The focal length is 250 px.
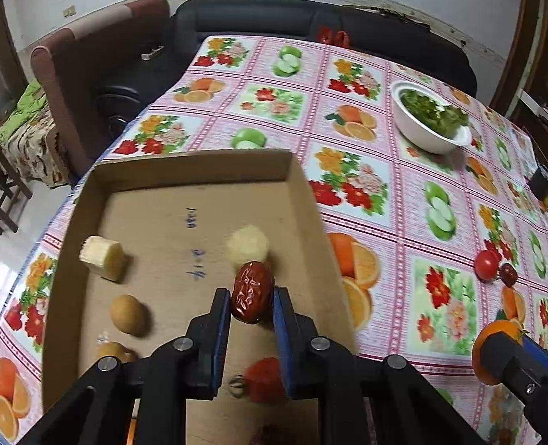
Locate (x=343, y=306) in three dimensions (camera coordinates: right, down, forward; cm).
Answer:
(4.6, 5.5, 15.5)

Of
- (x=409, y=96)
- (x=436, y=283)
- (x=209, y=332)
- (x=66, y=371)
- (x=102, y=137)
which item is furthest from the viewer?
(x=102, y=137)

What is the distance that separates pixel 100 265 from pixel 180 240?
73 millimetres

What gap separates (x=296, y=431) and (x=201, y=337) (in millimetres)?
118

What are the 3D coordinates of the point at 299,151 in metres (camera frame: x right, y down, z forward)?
(0.031, -0.084, 0.291)

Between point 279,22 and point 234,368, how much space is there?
1.48m

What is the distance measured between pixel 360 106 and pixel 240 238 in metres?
0.32

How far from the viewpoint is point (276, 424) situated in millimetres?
129

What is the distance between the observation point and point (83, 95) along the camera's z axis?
0.84m

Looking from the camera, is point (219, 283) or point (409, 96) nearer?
point (219, 283)

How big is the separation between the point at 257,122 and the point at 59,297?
0.979 feet

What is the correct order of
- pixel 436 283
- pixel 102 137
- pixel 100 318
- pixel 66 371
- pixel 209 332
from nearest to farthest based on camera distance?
1. pixel 209 332
2. pixel 66 371
3. pixel 100 318
4. pixel 436 283
5. pixel 102 137

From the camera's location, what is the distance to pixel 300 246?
21.6 cm

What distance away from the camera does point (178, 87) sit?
1.197ft

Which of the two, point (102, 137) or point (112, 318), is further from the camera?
point (102, 137)

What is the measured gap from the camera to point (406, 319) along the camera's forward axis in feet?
0.61

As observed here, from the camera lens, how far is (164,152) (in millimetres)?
274

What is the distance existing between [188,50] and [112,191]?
137.6 cm

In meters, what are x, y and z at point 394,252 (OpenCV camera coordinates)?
(0.117, 0.028, 0.224)

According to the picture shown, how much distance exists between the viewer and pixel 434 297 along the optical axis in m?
0.20

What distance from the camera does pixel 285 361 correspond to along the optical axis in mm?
75

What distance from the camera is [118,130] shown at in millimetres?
1087

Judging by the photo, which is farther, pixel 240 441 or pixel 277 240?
pixel 277 240
